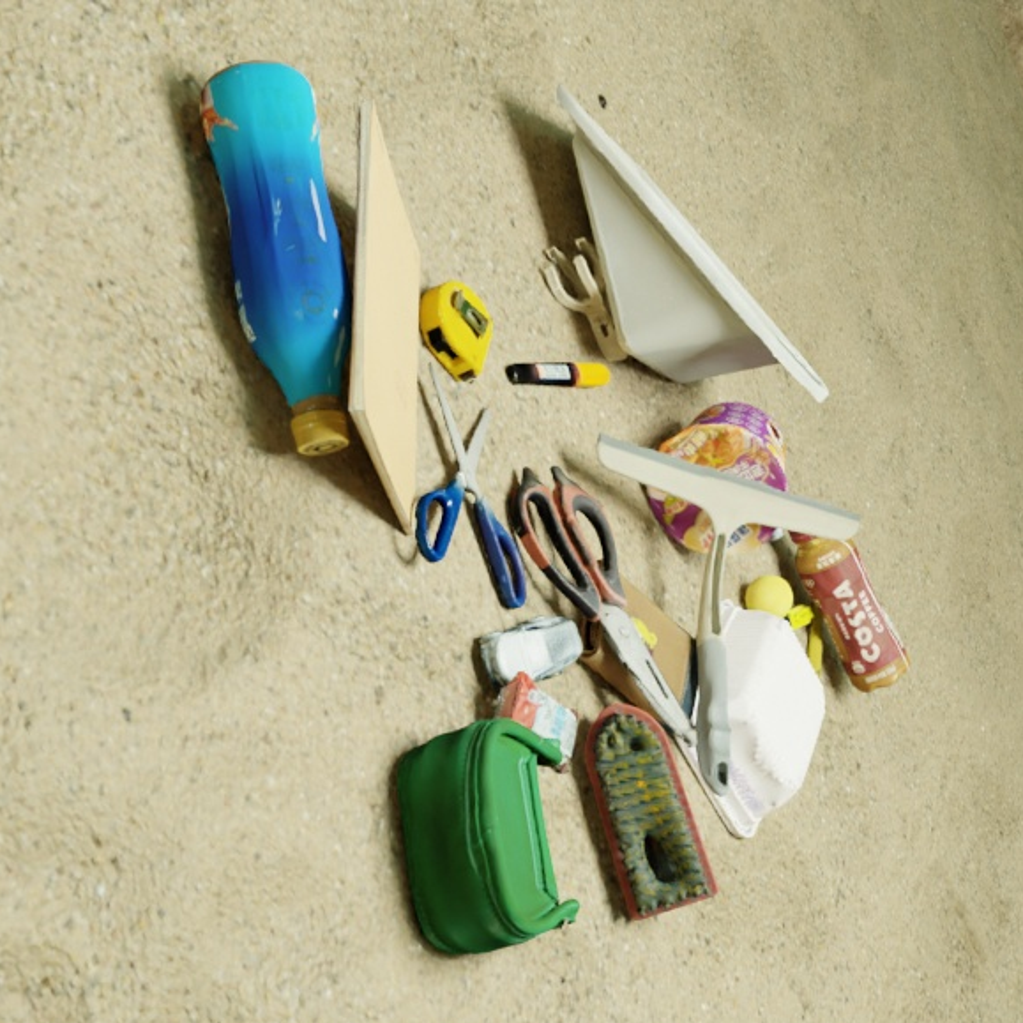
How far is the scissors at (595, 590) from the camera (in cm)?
113.4
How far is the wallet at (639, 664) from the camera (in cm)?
118.1
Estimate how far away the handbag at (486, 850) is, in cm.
94.9
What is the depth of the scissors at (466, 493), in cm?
105.0
